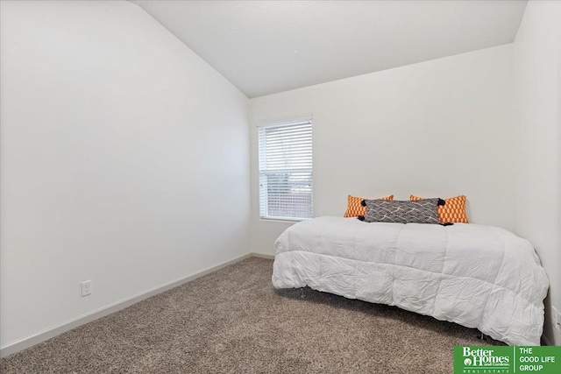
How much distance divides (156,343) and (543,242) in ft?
8.67

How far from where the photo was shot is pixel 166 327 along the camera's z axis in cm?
204

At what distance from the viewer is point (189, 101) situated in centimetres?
309

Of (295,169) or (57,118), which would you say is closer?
(57,118)

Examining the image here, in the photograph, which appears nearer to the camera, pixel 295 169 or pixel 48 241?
pixel 48 241

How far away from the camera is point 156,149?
2.72 meters

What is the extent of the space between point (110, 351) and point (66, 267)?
0.74 m

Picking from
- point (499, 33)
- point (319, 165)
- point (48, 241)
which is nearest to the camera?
point (48, 241)

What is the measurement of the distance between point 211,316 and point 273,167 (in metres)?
2.25

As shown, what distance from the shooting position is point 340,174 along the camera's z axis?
3422mm

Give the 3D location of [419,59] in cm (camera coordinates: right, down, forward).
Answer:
(147, -135, 289)

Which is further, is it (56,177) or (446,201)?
(446,201)

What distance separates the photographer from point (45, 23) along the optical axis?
6.32ft

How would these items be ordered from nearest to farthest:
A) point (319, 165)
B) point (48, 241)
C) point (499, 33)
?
point (48, 241)
point (499, 33)
point (319, 165)

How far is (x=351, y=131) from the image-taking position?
3340 millimetres

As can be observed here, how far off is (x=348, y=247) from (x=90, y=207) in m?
2.12

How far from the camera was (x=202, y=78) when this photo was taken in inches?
129

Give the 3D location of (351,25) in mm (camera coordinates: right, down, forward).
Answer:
(650, -1486, 2516)

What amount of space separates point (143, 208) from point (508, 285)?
114 inches

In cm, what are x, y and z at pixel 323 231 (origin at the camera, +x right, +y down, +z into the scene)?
(39, 40, 246)

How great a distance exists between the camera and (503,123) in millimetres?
2594

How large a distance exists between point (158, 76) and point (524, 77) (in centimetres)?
327

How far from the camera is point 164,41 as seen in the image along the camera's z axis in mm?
2816
